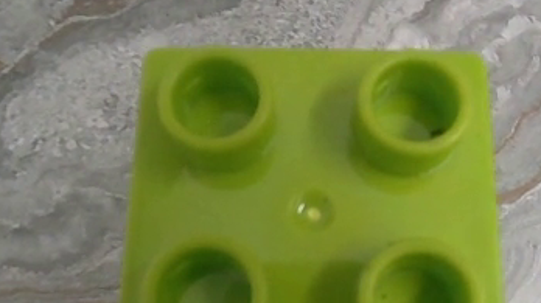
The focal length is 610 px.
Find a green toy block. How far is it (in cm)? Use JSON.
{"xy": [310, 264], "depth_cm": 5.0}
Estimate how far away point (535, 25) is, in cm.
22.3
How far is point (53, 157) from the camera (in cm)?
21.8
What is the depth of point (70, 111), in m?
0.22
